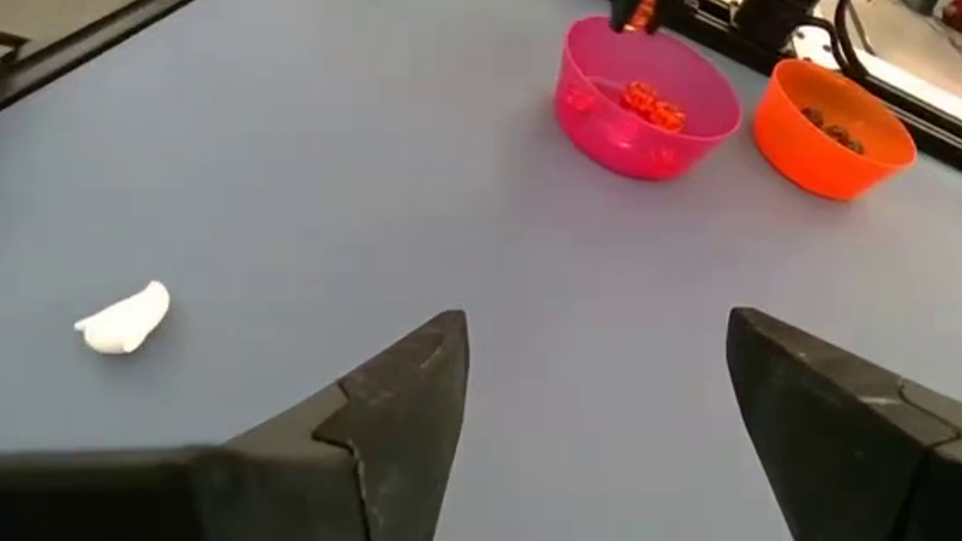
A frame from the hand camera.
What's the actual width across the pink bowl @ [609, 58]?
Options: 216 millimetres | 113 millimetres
113 millimetres

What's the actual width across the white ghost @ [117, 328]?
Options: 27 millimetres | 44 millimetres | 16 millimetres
16 millimetres

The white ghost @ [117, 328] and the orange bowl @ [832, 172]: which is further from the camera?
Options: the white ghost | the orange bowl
the orange bowl

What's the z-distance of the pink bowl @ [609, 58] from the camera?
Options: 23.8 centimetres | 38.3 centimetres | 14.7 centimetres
38.3 centimetres

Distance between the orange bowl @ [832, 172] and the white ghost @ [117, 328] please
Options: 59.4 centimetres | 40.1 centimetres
40.1 centimetres

